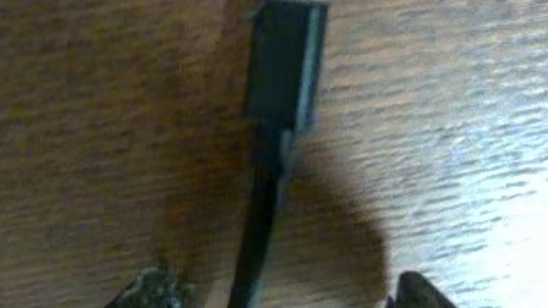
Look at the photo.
Looking through the camera, the charger at (256, 233) is about ten centimetres away.
The segment joining the connector at (288, 53) and the charger at (256, 233) has a length of three centimetres.
Looking at the connector at (288, 53) and pixel (464, 226), the one further back is pixel (464, 226).
The camera sees pixel (515, 101) at a depth of nine centimetres.
Straight-line distance, pixel (464, 226) to pixel (25, 257): eight centimetres.
Measured in 3D, the distance from pixel (515, 101) to pixel (541, 268) is three centimetres.
